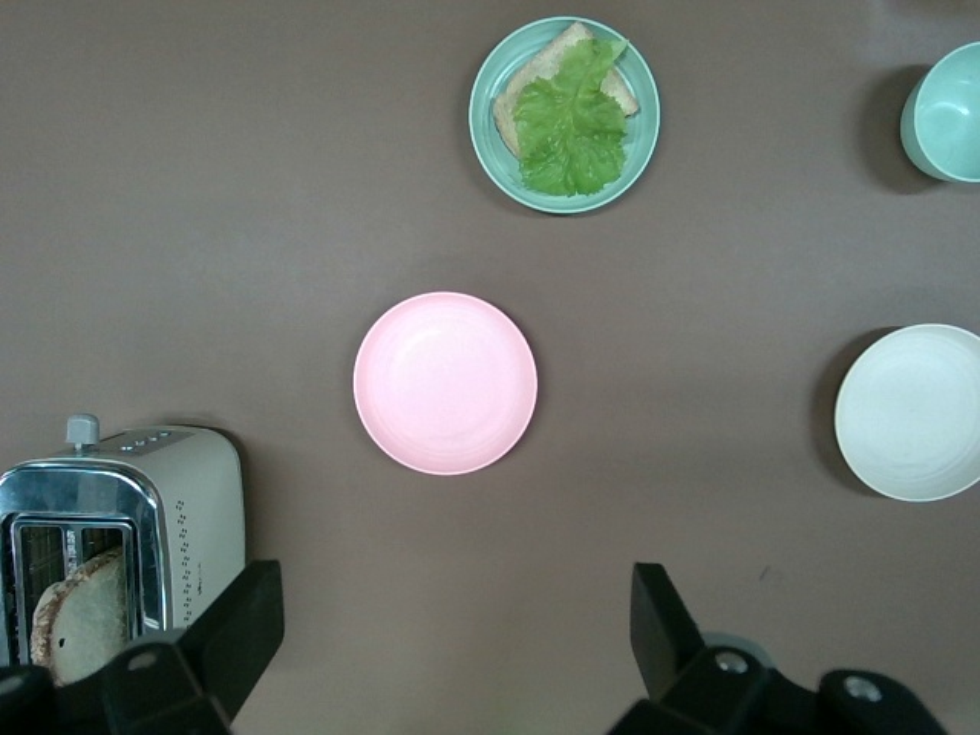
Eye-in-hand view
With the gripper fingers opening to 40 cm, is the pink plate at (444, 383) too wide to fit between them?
No
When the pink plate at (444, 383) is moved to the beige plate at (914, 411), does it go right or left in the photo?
Right
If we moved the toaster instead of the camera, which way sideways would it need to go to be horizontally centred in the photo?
Right
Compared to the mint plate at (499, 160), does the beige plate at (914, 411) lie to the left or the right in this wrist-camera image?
Right
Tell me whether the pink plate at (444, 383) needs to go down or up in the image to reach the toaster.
Down
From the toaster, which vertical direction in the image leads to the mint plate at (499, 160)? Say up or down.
Up
